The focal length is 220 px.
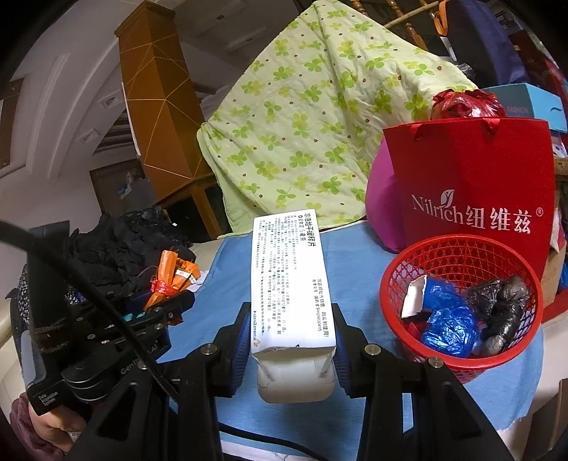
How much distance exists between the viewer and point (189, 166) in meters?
1.094

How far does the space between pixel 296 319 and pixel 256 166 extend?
3.832ft

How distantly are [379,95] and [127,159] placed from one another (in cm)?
504.3

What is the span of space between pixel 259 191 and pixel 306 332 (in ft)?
3.545

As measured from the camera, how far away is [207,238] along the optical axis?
1260 millimetres

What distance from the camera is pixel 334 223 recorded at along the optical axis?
0.965m

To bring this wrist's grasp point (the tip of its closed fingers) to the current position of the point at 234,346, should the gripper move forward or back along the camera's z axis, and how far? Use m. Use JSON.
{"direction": "back", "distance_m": 0.049}

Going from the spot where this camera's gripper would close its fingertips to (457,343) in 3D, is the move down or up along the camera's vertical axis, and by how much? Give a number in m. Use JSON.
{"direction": "down", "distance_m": 0.059}

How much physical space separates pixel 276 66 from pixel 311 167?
0.664 m

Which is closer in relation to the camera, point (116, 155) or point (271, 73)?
point (271, 73)

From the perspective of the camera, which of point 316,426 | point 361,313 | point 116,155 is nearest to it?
point 316,426

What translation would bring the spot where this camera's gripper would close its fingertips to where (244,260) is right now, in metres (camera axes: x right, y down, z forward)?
(-0.175, 0.011, 0.731)

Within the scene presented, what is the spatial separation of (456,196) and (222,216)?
1.257 meters

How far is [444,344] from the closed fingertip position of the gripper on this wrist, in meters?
0.172

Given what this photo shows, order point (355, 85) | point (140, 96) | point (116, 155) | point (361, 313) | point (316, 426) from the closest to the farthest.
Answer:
point (316, 426)
point (361, 313)
point (355, 85)
point (140, 96)
point (116, 155)

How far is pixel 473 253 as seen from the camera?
0.845 ft

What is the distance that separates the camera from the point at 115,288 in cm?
65.0

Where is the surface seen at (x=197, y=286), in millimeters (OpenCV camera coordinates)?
(-383, 158, 859)

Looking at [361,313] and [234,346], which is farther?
[361,313]

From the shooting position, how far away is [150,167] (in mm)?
1139

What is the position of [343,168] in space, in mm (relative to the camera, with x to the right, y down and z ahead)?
(282, -402, 1016)

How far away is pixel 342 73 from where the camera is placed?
2.282 feet

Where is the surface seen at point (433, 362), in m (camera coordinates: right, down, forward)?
(0.057, 0.044, 0.062)

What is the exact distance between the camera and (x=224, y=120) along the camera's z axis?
1.124 m

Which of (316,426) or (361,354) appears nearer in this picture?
(361,354)

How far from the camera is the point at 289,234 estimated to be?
5.33 inches

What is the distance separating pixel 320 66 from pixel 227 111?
2.010 ft
